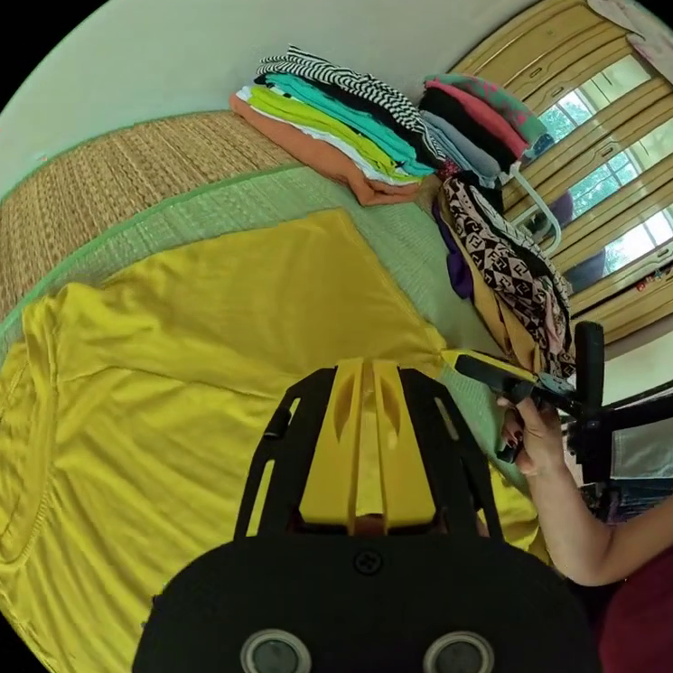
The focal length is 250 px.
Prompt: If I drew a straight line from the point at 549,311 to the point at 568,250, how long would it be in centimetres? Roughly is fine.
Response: About 116cm, straight-line.

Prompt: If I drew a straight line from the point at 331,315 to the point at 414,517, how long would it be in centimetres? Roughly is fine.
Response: About 27cm, straight-line.

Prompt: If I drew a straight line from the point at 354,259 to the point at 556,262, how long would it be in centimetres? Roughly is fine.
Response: About 159cm, straight-line.

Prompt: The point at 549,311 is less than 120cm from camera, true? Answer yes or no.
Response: yes

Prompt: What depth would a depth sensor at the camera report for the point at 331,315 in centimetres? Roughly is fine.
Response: The camera is 32cm from the point at 331,315.

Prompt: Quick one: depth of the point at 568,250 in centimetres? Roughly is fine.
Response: Depth: 109cm.

